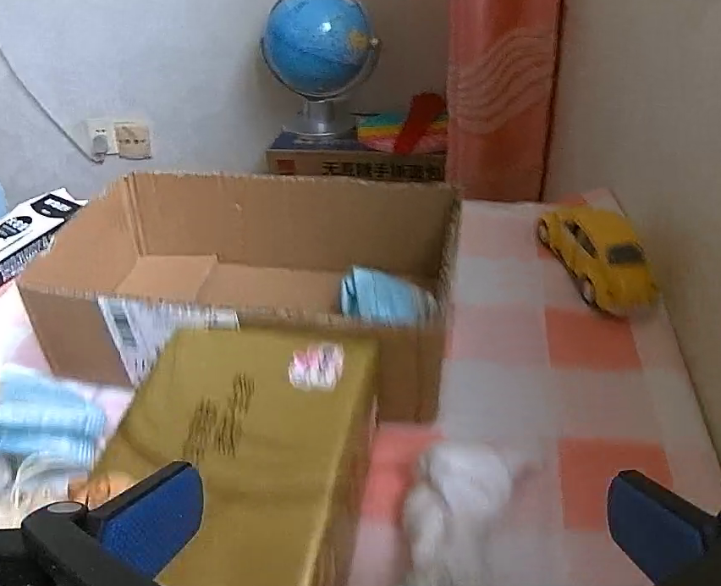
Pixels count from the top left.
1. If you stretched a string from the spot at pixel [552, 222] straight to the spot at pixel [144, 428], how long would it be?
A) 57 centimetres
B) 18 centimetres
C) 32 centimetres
C) 32 centimetres
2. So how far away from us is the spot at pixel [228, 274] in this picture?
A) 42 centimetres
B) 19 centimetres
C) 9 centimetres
A) 42 centimetres
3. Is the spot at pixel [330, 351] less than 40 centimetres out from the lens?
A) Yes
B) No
A) Yes
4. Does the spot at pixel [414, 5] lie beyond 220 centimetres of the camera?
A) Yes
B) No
B) No
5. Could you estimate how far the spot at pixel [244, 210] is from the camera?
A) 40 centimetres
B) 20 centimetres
A) 40 centimetres
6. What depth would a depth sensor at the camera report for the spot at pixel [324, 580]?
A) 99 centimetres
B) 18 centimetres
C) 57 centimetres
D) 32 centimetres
B) 18 centimetres
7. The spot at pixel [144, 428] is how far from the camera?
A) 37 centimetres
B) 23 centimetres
B) 23 centimetres
